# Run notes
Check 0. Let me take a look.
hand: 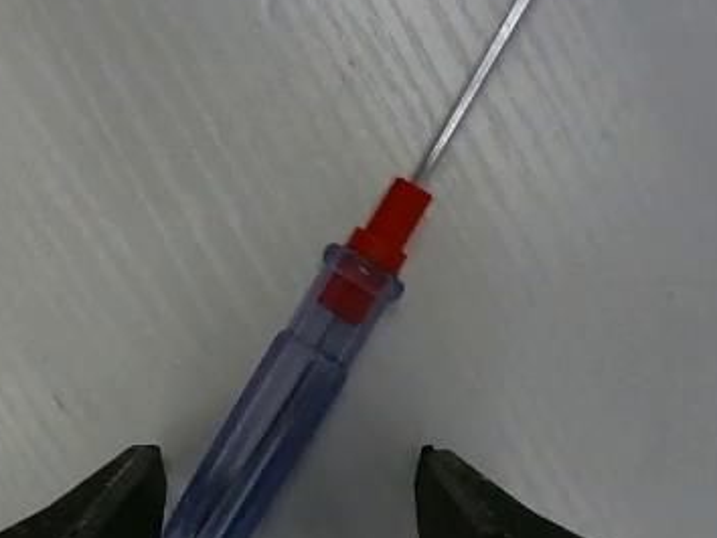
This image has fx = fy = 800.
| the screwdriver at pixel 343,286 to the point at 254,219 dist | 2.1cm |
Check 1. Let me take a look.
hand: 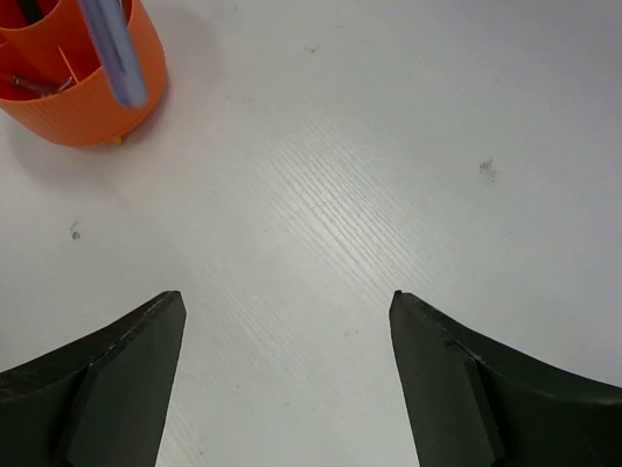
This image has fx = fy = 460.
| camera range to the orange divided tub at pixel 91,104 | 34.5cm |
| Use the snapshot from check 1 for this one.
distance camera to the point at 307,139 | 40.4cm |
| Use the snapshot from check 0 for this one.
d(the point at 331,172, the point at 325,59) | 2.0cm |
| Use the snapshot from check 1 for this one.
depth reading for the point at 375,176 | 38.9cm |
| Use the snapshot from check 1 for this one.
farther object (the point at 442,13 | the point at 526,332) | the point at 442,13 |
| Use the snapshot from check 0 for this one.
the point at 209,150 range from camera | 14.7cm |
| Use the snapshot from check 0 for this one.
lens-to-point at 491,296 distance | 15.0cm |
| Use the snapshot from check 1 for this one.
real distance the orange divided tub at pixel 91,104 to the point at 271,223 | 16.8cm |
